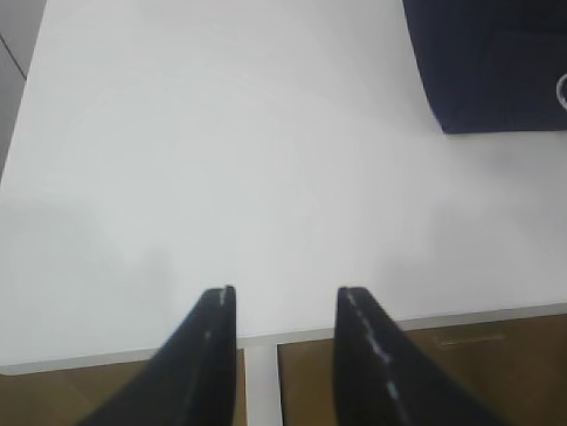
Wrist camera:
**Question:** From where this photo was taken, how far away is the surface at (x=306, y=166)?
**Answer:** about 16.0 inches

**Question:** Of the surface at (x=45, y=397) and the surface at (x=348, y=414), which is a longer way from the camera?
**Answer:** the surface at (x=45, y=397)

**Question:** Depth-wise, which is further back, the surface at (x=546, y=78) or the surface at (x=385, y=145)?
**Answer:** the surface at (x=385, y=145)

**Question:** distance the surface at (x=428, y=316) and the surface at (x=306, y=166)
**Answer:** about 5.2 inches

